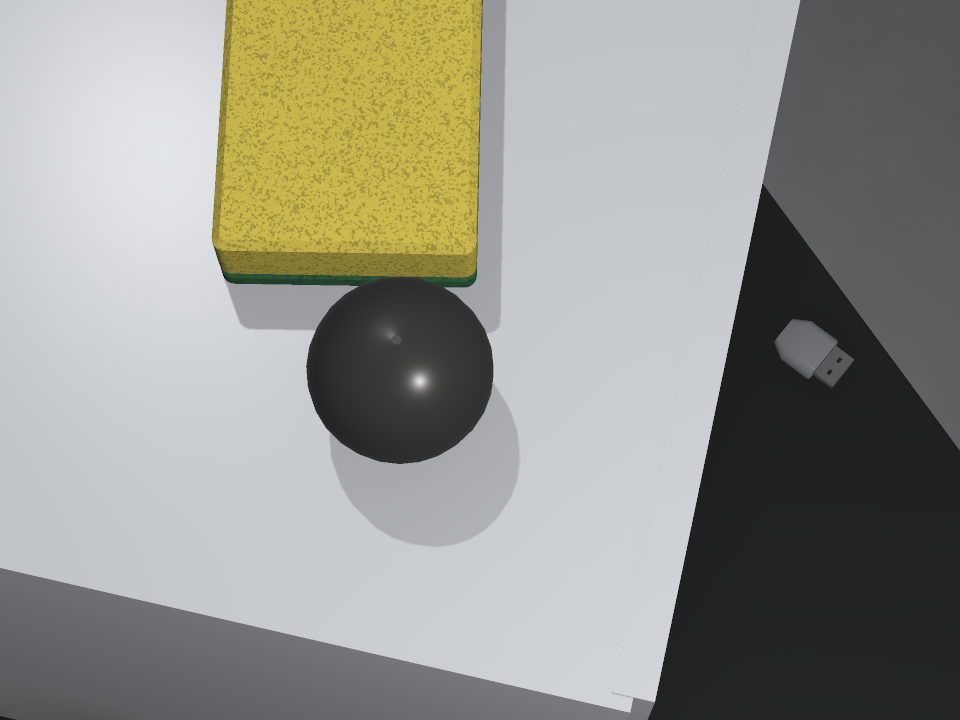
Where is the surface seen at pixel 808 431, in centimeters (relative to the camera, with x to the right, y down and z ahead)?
(12.5, 2.7, 83.8)

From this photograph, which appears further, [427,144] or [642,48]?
[642,48]

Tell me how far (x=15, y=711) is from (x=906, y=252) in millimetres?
898

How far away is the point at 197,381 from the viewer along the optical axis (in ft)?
1.721

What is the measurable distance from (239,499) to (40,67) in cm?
12.4

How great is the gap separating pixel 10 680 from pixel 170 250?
0.731ft

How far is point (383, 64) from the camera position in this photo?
523 millimetres

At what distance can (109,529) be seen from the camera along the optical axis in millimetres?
513

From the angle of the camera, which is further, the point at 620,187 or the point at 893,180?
the point at 893,180

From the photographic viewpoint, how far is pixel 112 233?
1.761ft

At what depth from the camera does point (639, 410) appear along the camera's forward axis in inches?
20.54

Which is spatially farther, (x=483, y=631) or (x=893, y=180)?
(x=893, y=180)

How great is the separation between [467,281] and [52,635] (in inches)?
6.24

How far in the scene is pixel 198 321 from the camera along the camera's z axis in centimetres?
52.9

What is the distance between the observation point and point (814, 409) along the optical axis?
0.840m

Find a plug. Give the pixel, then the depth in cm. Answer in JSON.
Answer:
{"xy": [812, 352], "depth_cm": 83.9}

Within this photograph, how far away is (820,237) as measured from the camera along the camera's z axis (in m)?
1.528

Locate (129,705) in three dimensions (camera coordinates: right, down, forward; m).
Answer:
(-0.110, 0.109, 0.692)
